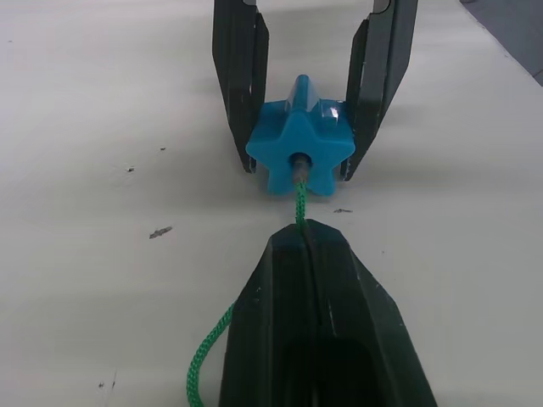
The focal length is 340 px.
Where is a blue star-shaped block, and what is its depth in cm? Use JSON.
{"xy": [308, 125], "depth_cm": 9.8}
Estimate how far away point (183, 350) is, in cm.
8.9
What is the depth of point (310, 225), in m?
0.09
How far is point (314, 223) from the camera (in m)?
0.09
